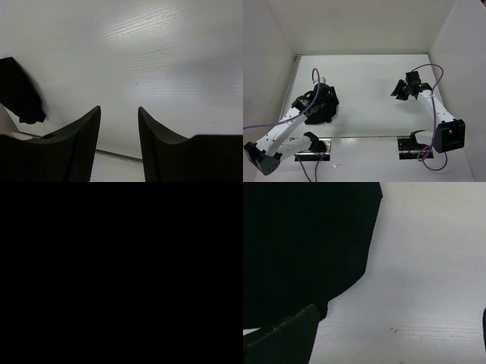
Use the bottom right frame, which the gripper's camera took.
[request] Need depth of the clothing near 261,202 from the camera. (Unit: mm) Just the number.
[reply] 288
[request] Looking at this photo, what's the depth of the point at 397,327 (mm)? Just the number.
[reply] 328
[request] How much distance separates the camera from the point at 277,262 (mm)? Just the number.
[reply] 299
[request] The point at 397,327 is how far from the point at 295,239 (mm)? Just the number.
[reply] 136
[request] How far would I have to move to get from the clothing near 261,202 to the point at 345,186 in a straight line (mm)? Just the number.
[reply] 75
